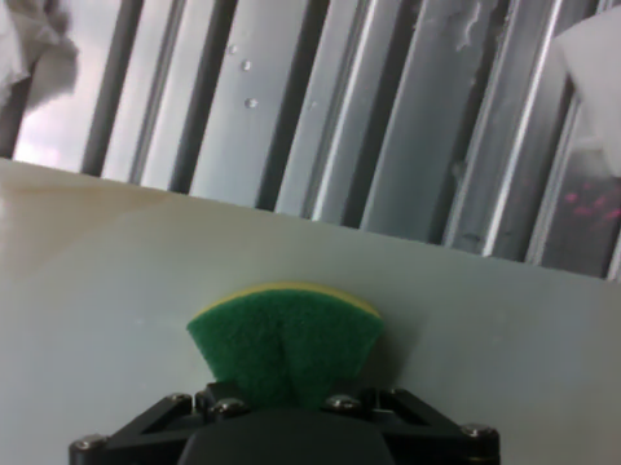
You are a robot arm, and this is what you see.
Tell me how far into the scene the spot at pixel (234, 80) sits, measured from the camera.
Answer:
About 26.1 centimeters.
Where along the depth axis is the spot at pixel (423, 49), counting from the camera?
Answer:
Depth: 26.3 centimeters.
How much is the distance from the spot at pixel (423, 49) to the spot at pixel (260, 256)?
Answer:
Around 11.8 centimeters.
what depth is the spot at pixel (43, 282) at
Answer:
26.2 centimeters.
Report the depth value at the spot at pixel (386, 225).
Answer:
It's 26.7 centimeters away.
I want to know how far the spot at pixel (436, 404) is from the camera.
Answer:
27.1 centimeters from the camera.
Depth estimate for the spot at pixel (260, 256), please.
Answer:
Looks like 26.5 centimeters.
